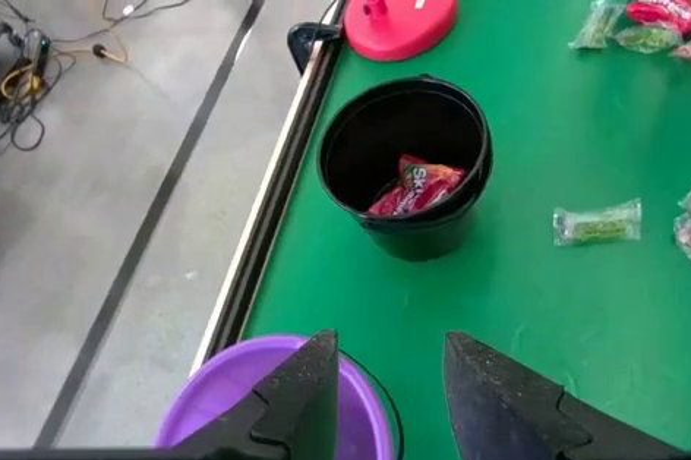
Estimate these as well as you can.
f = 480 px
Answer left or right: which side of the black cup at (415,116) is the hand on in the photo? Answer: Left.
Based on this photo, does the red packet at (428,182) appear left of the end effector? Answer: No.
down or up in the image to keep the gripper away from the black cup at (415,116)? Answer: Down.
